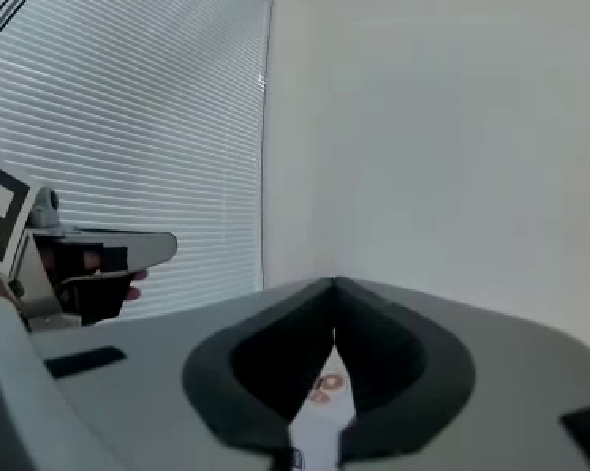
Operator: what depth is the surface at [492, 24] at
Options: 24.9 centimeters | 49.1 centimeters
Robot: 49.1 centimeters
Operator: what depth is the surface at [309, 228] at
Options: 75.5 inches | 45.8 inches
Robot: 45.8 inches
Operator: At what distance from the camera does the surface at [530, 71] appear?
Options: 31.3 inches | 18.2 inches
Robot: 18.2 inches
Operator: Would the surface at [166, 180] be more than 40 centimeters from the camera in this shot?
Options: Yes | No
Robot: Yes
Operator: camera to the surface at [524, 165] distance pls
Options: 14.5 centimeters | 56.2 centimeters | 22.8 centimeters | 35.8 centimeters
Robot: 56.2 centimeters
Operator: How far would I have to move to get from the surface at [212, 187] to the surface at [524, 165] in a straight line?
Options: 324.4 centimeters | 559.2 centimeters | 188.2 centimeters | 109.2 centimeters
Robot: 109.2 centimeters
